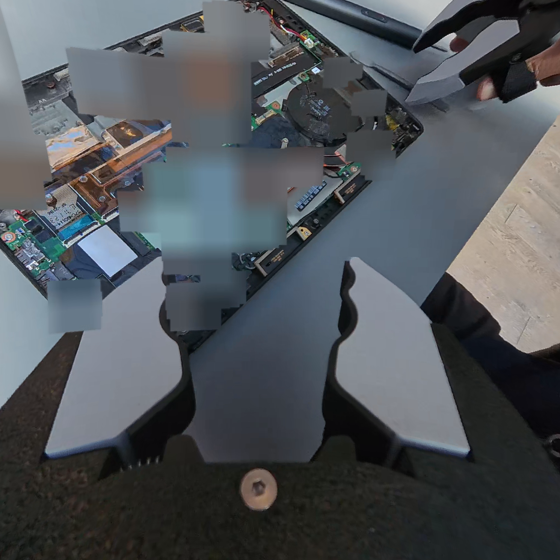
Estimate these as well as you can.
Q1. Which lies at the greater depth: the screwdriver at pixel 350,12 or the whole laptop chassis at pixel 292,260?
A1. The screwdriver.

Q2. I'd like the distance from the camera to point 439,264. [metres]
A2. 0.258 metres.

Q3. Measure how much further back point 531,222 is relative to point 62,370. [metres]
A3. 1.466 metres.

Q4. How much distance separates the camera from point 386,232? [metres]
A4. 0.254 metres.

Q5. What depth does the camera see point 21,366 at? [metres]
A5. 0.152 metres.

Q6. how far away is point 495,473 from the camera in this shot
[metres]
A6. 0.057 metres.

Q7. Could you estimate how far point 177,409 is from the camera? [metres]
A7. 0.068 metres.

